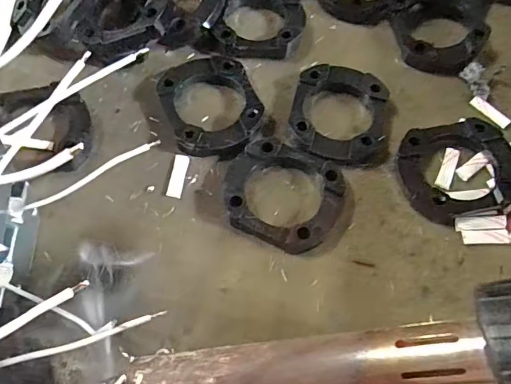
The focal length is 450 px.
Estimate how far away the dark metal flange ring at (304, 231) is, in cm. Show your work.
Endpoints: (228, 166), (338, 218)
True size ≈ 5.9 cm
Apparent size = √((338 − 228)² + (218 − 166)²) = 122 px
Distance = focal length × true size ÷ apparent size = 450 × 5.9 ÷ 122 = 21.8 cm
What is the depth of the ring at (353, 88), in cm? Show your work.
Endpoints: (288, 119), (384, 119)
True size ≈ 5.1 cm
Apparent size = 384 − 288 = 96 px
Distance = focal length × true size ÷ apparent size = 450 × 5.1 ÷ 96 = 23.9 cm
